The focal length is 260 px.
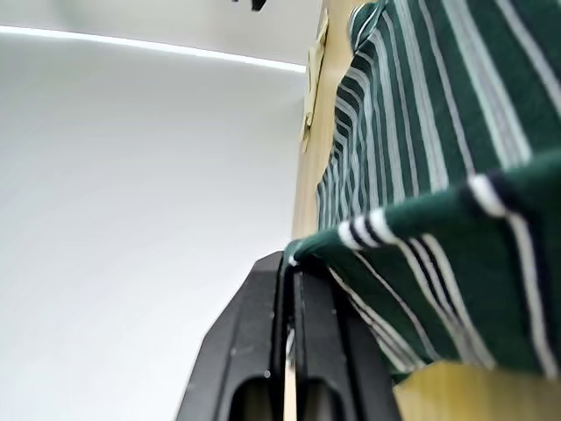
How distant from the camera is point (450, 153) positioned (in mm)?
96

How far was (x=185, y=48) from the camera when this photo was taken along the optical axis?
884 millimetres

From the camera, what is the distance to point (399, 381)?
0.441 ft

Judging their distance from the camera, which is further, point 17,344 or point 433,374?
point 17,344

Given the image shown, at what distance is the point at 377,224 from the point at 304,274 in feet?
0.078

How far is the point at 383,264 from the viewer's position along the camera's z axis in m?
0.076

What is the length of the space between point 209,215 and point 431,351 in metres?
0.673

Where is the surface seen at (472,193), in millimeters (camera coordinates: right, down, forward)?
(40, -7, 57)

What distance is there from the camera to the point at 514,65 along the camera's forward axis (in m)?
0.074

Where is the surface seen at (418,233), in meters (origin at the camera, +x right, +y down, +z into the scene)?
(0.034, 0.001, 0.067)

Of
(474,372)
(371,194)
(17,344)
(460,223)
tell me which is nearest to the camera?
(460,223)

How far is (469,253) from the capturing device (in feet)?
0.210

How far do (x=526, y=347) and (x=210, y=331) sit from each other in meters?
0.085

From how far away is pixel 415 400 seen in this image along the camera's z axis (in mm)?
124

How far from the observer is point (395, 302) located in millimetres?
84

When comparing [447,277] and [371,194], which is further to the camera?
[371,194]

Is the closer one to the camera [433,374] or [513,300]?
[513,300]

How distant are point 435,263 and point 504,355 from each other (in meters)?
0.036

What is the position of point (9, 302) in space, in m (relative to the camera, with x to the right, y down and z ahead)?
(-0.604, 0.163, 0.573)

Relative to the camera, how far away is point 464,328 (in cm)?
7.7

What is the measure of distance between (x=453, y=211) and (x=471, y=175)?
0.036m

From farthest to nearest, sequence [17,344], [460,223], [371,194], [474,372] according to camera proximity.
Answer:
[17,344] → [371,194] → [474,372] → [460,223]

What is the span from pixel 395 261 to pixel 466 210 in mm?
22
